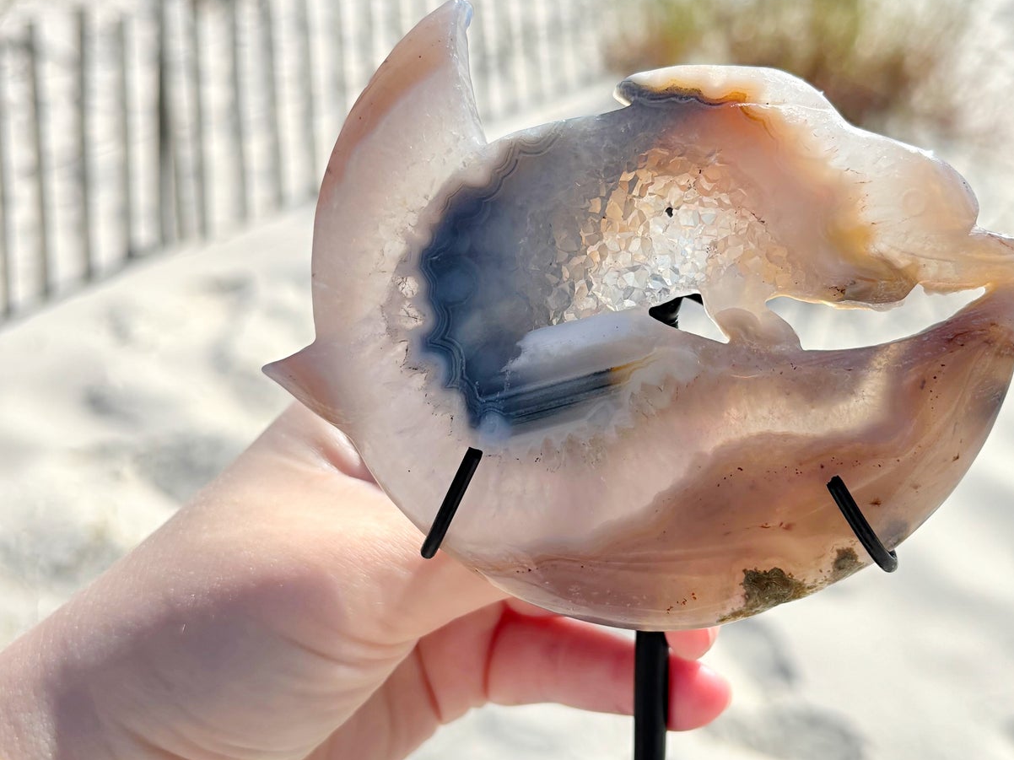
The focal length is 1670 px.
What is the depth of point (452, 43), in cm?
27.6
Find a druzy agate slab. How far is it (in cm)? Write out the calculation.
Location: (606, 374)
Edges: (314, 270), (1003, 394)
Span in the image = √((1003 − 314)² + (394 − 270)²) = 700 px
Real span ≈ 11.6 cm
Depth = focal length × real span / span in the image = 1670 × 11.6 / 700 = 27.7 cm
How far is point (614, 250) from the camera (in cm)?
27.8
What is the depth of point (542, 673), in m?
0.376
